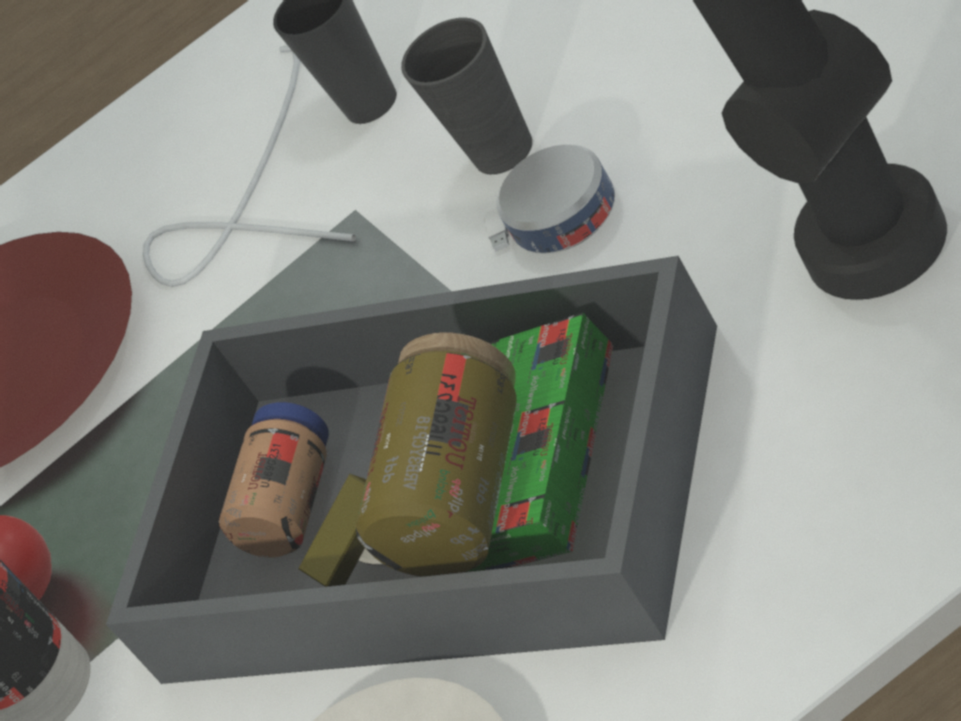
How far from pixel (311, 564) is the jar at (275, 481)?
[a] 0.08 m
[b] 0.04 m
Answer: [a]
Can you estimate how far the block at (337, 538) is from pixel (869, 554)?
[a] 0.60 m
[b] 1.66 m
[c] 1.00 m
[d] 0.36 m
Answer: [d]
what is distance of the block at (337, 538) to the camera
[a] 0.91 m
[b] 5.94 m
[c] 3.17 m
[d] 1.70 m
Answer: [d]
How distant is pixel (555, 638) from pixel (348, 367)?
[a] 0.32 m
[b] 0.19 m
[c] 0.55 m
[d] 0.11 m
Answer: [a]
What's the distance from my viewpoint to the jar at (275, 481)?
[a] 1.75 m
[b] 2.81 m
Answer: [a]
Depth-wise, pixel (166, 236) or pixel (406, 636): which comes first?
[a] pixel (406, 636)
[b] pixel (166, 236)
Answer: [a]
